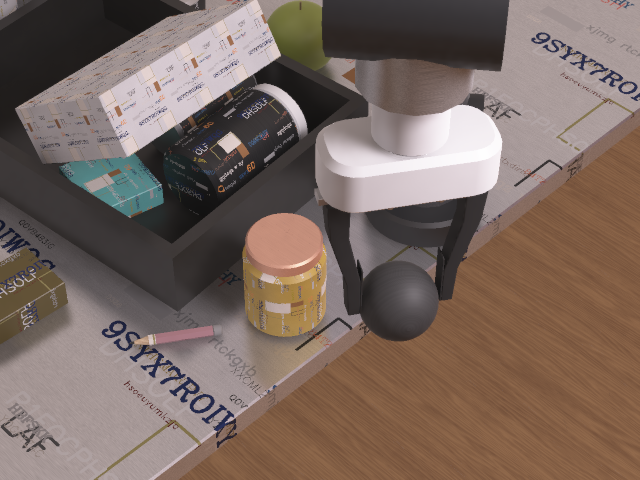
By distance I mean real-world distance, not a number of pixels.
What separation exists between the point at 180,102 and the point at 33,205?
20.2 cm

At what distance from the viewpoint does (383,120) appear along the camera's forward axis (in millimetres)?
913

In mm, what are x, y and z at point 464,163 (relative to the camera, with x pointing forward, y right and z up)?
(930, 90, 48)

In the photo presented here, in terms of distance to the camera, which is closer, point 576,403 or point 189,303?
point 189,303

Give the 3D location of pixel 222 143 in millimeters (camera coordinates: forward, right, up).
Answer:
(1494, -98, 97)

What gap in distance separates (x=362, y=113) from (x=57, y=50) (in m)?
0.40

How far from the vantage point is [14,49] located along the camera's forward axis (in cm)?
167.6

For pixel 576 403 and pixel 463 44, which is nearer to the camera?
pixel 463 44

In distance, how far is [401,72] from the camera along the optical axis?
0.87 m

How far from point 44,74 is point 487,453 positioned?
0.90 m

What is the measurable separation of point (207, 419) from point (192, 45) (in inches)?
14.50

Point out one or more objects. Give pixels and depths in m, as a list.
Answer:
- pencil [180,335]: 1.420 m
- jar [284,275]: 1.367 m

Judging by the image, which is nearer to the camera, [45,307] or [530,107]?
[45,307]

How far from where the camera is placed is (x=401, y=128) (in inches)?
35.78

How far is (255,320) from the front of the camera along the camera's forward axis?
1.43 m

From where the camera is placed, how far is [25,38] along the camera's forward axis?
5.520ft

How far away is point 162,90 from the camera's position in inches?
56.48

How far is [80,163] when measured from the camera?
1.56 metres
